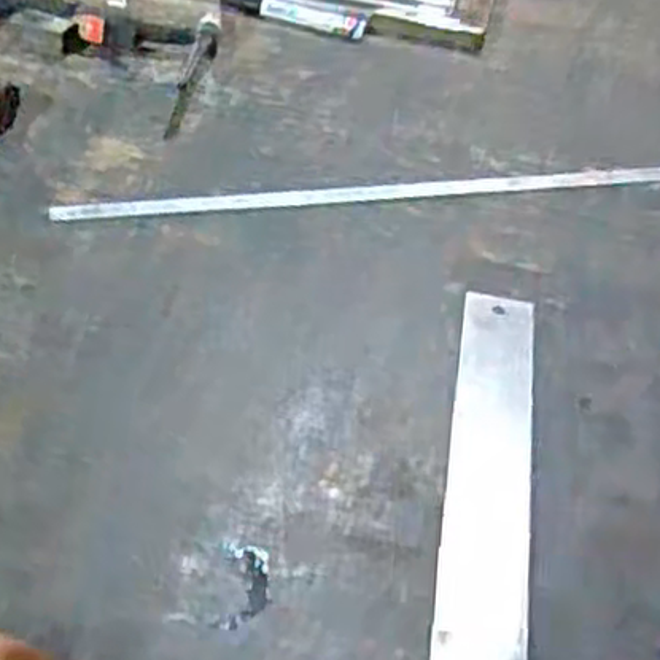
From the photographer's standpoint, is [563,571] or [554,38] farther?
[554,38]

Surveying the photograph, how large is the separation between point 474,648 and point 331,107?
47.7cm

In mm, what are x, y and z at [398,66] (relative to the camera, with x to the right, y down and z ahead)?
(57, -224, 916)

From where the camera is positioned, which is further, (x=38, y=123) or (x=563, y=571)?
(x=38, y=123)

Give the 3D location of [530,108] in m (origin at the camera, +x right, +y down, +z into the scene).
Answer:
(0.160, -0.179, 0.884)

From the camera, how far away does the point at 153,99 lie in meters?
0.837

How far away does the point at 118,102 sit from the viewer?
0.827 meters

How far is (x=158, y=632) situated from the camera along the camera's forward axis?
1.593 ft

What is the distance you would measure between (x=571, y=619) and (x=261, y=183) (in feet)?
1.215

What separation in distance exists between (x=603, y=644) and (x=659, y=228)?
1.176 feet

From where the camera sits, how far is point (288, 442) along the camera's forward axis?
583 mm

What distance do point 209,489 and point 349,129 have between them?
1.213 ft

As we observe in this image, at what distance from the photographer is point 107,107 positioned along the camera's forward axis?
32.22 inches

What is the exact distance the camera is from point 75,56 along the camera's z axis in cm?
85.3

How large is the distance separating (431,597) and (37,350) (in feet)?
0.843

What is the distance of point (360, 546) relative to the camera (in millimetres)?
539

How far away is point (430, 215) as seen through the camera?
0.757 m

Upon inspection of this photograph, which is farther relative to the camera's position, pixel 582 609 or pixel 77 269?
pixel 77 269

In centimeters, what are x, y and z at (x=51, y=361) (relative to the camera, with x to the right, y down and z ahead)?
(-15.8, 1.8, 59.9)

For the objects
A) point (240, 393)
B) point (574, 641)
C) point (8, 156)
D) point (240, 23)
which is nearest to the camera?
point (574, 641)

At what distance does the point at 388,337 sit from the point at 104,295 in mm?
175

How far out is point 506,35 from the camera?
976 mm

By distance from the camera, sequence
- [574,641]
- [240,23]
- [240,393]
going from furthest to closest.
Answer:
[240,23], [240,393], [574,641]
